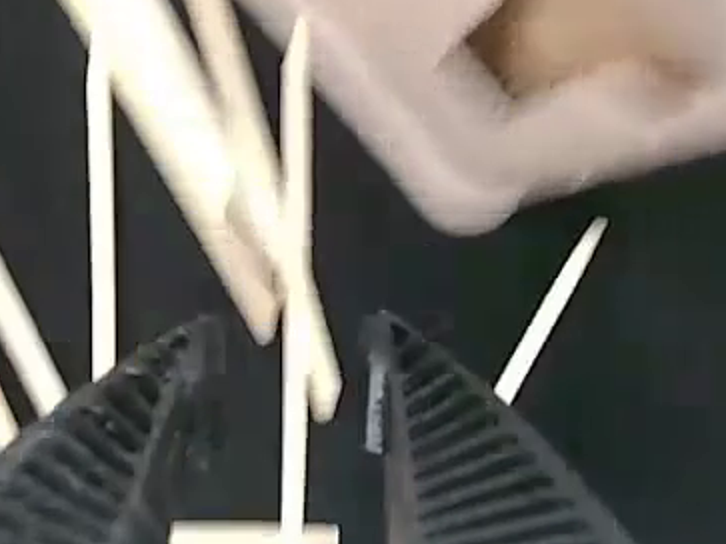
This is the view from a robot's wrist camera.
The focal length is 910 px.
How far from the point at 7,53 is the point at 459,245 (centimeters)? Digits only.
13.6
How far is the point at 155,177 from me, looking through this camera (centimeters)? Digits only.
24.1
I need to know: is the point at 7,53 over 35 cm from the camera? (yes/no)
no
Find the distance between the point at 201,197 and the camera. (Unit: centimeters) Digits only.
24.4
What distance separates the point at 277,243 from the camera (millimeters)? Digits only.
248
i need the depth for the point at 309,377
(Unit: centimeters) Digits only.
25.2
